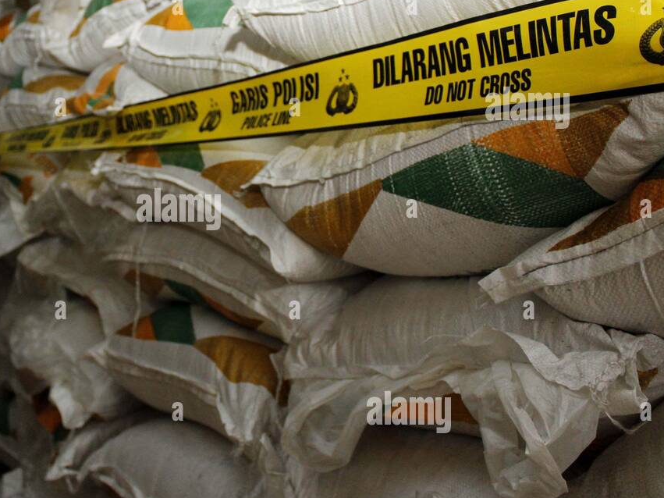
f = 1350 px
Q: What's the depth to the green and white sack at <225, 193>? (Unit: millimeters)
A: Maybe 2670 mm.
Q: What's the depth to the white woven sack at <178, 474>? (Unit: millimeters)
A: Maybe 2764 mm.
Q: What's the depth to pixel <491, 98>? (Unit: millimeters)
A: Maybe 2099 mm.
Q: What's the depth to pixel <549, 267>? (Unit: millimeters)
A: Maybe 2073 mm.
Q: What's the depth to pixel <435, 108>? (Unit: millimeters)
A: Maybe 2160 mm.
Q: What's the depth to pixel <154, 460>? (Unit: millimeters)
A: Maybe 2843 mm.
